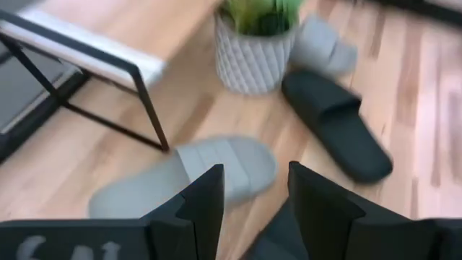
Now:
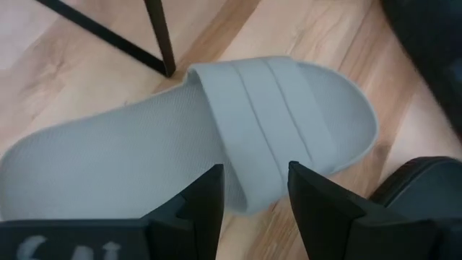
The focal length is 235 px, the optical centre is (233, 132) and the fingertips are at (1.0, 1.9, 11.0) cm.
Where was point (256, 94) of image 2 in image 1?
[205, 158]
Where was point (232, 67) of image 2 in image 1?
[193, 147]
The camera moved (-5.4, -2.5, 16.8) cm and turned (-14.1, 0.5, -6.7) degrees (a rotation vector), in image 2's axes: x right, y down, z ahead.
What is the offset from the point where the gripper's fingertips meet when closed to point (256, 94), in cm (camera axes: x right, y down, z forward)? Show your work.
Match in image 1: (205, 158)
Lens distortion: small
Corrected for the turn = (205, 158) rotated by (14.1, -0.5, 6.7) degrees = (203, 96)
Disparity in x = 203 - 256 = -53 px
Pixels from centre = 203 - 233 = -30 px
Depth = (focal length × move right - pixels from centre × move ahead) / disparity = (235 × (-5.4) - (-30) × 16.8) / (-53) = (-1269 - (-504)) / (-53) = -765 / (-53) = 14.4 cm
Right of the camera = (x - centre x) × depth / focal length = (256 - 233) × 14.4 / 235 = 1.4 cm
Down from the camera = (y - centre y) × depth / focal length = (94 - 132) × 14.4 / 235 = -2.3 cm
Offset = (right, down, depth) - fingertips = (1.4, -2.3, 14.4) - (1.0, 1.9, 11.0) = (0.4, -4.2, 3.4) cm
Between the fingers? no
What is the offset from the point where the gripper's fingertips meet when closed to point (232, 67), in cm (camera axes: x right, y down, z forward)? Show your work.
Match in image 1: (193, 147)
Lens distortion: small
Corrected for the turn = (193, 147) rotated by (14.1, -0.5, 6.7) degrees = (192, 84)
Disparity in x = 192 - 232 = -40 px
Pixels from centre = 192 - 233 = -41 px
Depth = (focal length × move right - pixels from centre × move ahead) / disparity = (235 × (-5.4) - (-41) × 16.8) / (-40) = (-1269 - (-688.8)) / (-40) = -580.2 / (-40) = 14.5 cm
Right of the camera = (x - centre x) × depth / focal length = (232 - 233) × 14.5 / 235 = -0.1 cm
Down from the camera = (y - centre y) × depth / focal length = (67 - 132) × 14.5 / 235 = -4.0 cm
Offset = (right, down, depth) - fingertips = (-0.1, -4.0, 14.5) - (1.0, 1.9, 11.0) = (-1.1, -5.9, 3.5) cm
Between the fingers? no
